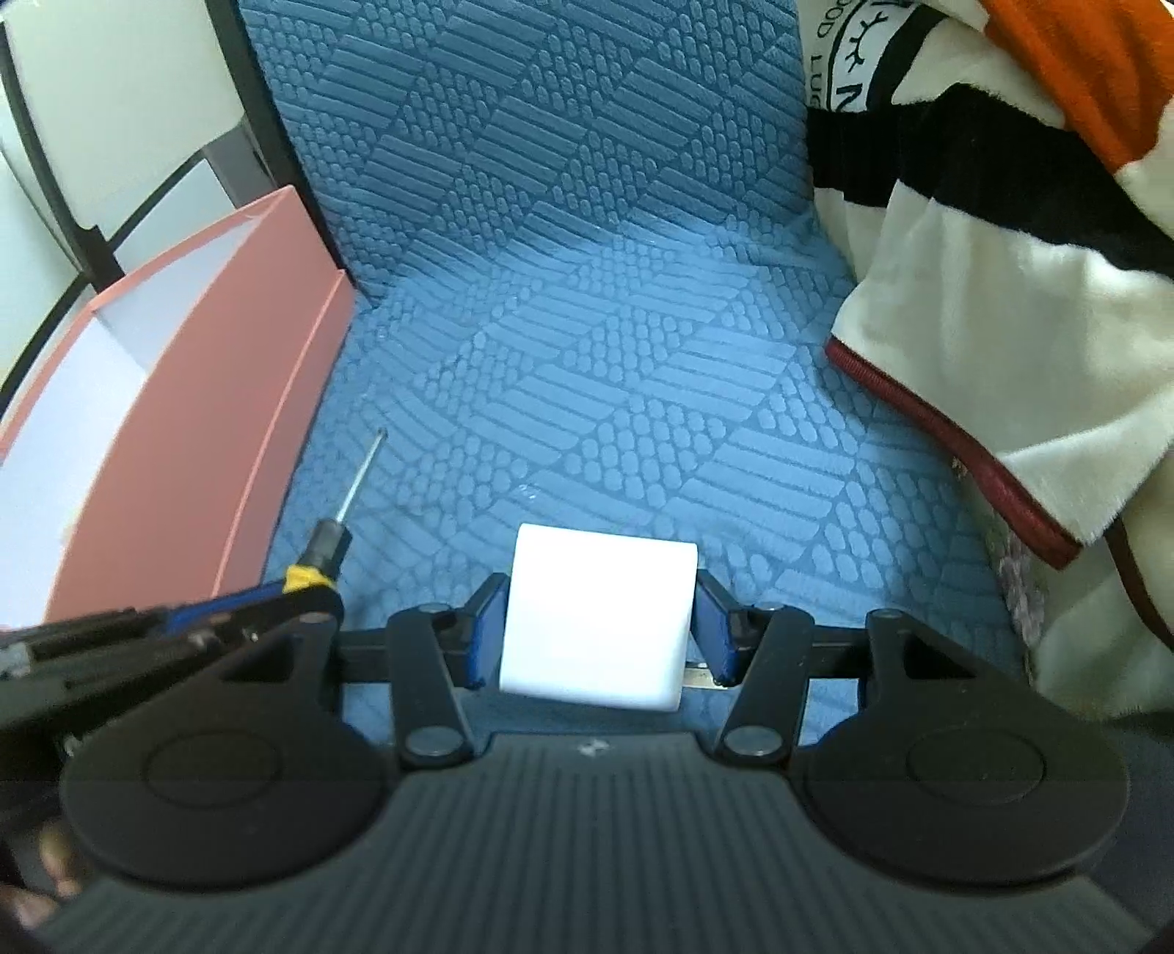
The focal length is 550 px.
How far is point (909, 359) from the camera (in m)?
0.214
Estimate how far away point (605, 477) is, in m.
0.257
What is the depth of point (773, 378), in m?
0.273
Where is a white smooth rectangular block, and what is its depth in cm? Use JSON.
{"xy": [601, 607], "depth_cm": 12.9}
